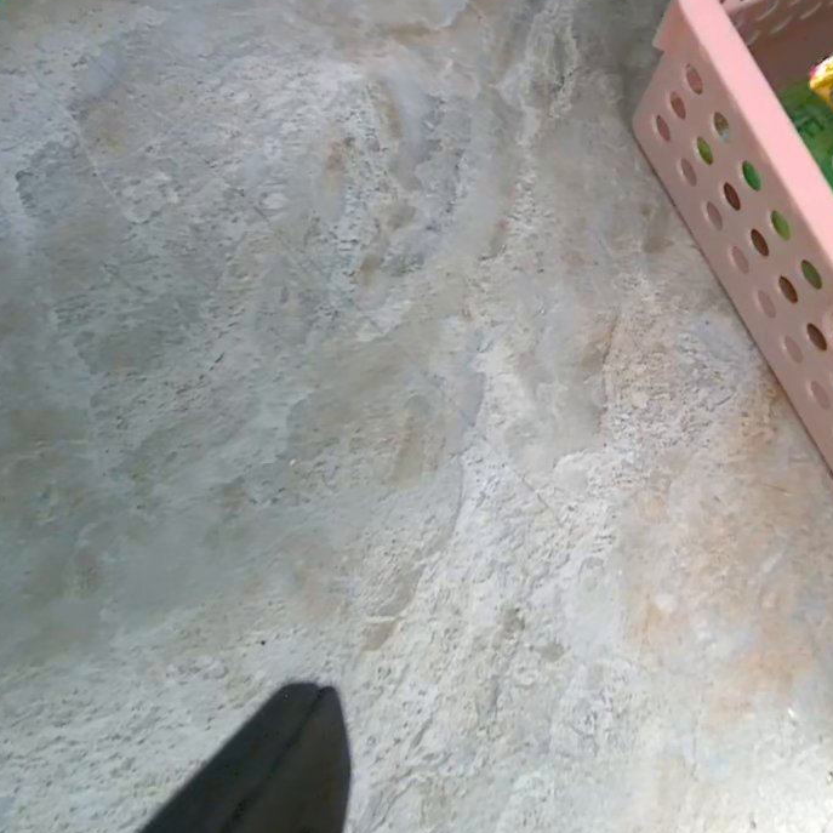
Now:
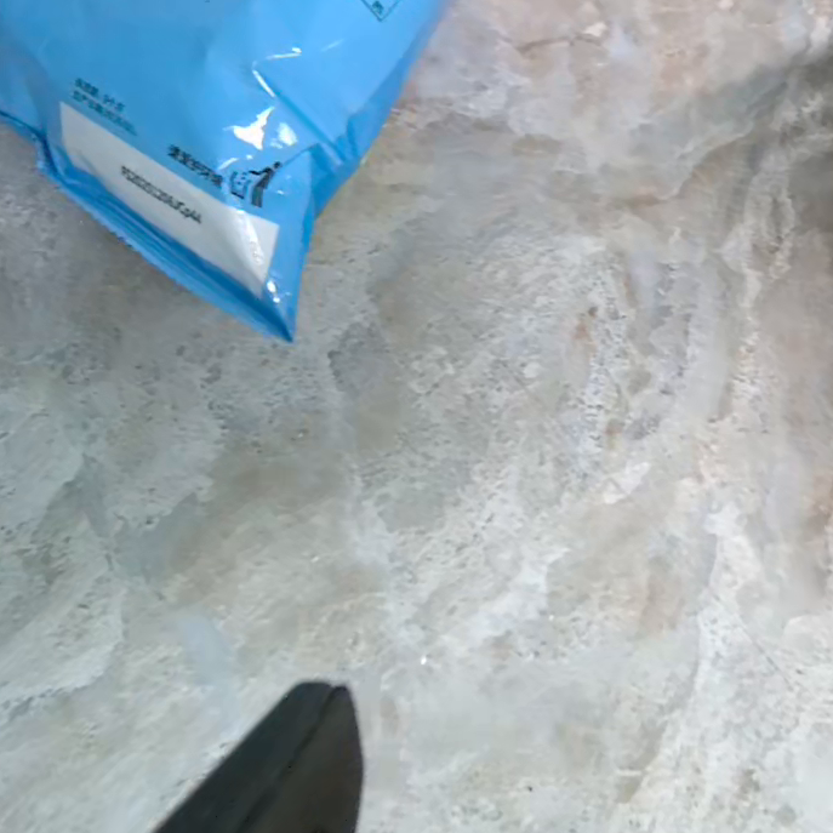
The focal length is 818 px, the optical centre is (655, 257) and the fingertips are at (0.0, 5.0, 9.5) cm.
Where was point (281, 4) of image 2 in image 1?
out of view
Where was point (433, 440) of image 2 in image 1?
[151, 273]
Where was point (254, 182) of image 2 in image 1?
out of view
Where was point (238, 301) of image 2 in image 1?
out of view
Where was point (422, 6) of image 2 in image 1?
out of view
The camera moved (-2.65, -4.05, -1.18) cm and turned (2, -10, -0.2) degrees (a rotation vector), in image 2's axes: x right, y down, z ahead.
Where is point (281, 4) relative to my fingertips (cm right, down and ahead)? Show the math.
Match in image 1: out of view, so can't triangulate
Depth by eye ≈ 20.6 cm
Right of the camera ≈ -9.4 cm
Down from the camera ≈ -6.0 cm
Offset = (right, down, depth) − fingertips = (-9.4, -6.0, 20.6) − (0.0, 5.0, 9.5) = (-9.4, -11.0, 11.1) cm
Between the fingers? no
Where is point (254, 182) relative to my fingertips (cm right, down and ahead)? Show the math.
Match in image 1: out of view, so can't triangulate
Depth by eye ≈ 20.6 cm
Right of the camera = (x − centre x) × depth ÷ focal length = (254 − 655) × 20.6 ÷ 818 = -10.1 cm
Down from the camera = (y − centre y) × depth ÷ focal length = (182 − 257) × 20.6 ÷ 818 = -1.9 cm
Offset = (right, down, depth) − fingertips = (-10.1, -1.9, 20.6) − (0.0, 5.0, 9.5) = (-10.1, -6.9, 11.1) cm
Between the fingers? no
